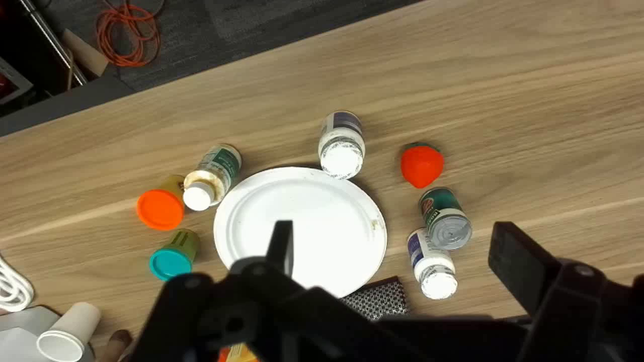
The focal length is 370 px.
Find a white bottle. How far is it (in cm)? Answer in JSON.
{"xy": [209, 180], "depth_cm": 36.7}
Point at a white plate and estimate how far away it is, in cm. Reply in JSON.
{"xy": [296, 194], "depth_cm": 45.7}
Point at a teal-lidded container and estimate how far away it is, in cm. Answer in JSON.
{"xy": [173, 258], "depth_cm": 45.0}
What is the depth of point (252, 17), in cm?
138.4
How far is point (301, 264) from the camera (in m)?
0.510
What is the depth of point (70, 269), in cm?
53.7
